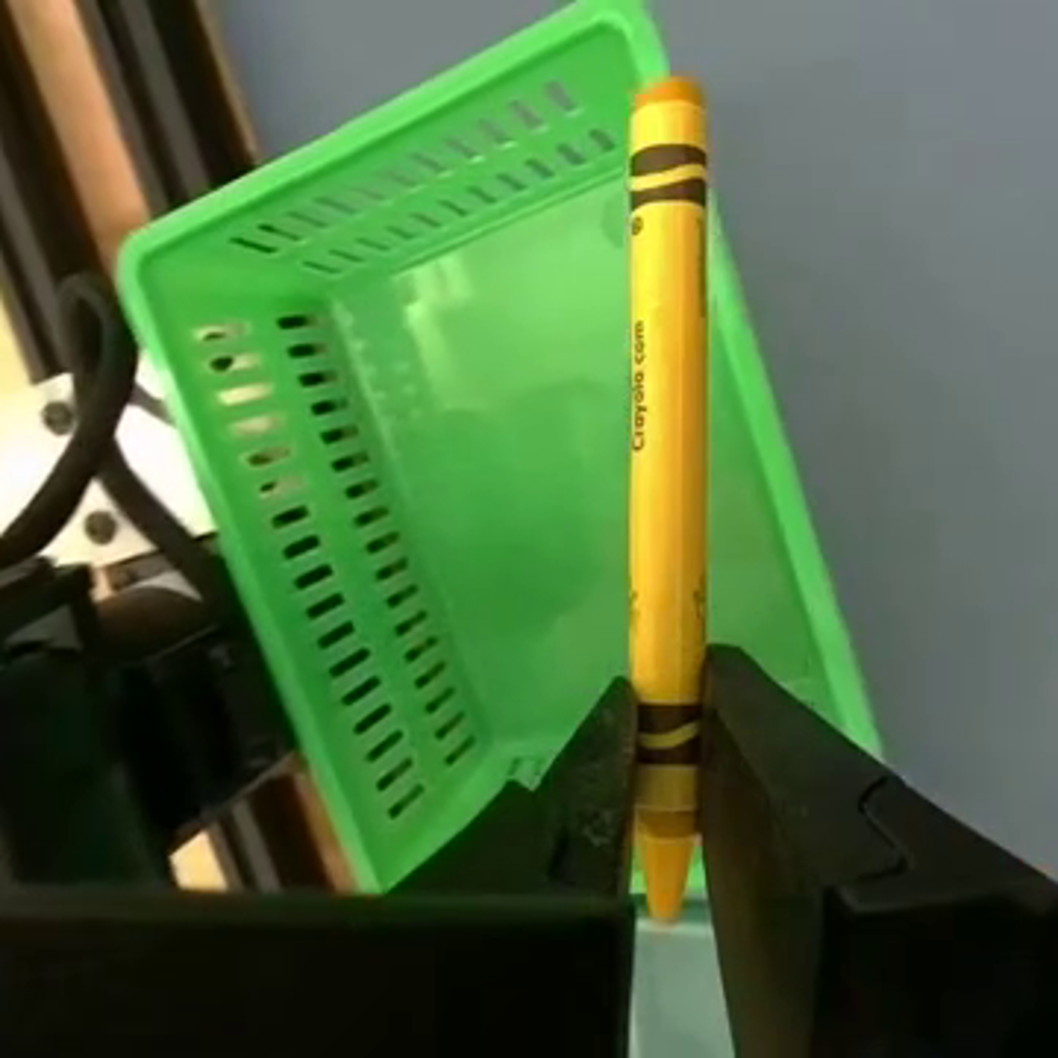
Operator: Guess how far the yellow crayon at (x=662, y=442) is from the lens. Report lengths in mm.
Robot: 93
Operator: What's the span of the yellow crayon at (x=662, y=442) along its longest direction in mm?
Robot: 83
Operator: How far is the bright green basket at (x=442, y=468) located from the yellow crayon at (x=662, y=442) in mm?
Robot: 149
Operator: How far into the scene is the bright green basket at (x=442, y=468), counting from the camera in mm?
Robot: 237
